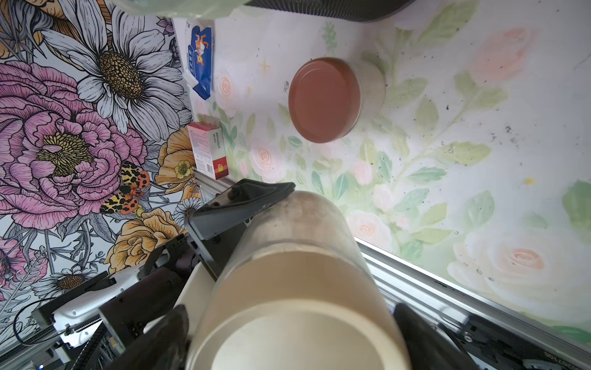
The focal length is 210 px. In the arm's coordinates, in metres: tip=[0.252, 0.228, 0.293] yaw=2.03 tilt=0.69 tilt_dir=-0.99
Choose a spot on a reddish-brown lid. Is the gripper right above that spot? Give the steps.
Reddish-brown lid: pixel (325, 93)
Where the gripper would land: (423, 146)
Error right in the picture ~ -0.088 m
Error up in the picture ~ 0.065 m
Picture right, in the arm's axes = (cos(yaw), sin(yaw)) = (cos(2.03), sin(2.03)) = (-0.443, 0.896)
Picture up, in the arm's axes = (-sin(yaw), cos(yaw)) = (-0.896, -0.443)
Move = error right * picture right + error up * picture up = -0.088 * (-0.443, 0.896) + 0.065 * (-0.896, -0.443) = (-0.019, -0.108) m
Goal = tip + move = (0.252, 0.228) + (-0.019, -0.108) = (0.233, 0.120) m
Distance to move = sqrt((-0.019)**2 + (-0.108)**2) = 0.110 m
Lined up (within 0.02 m)? 0.110 >= 0.02, so no
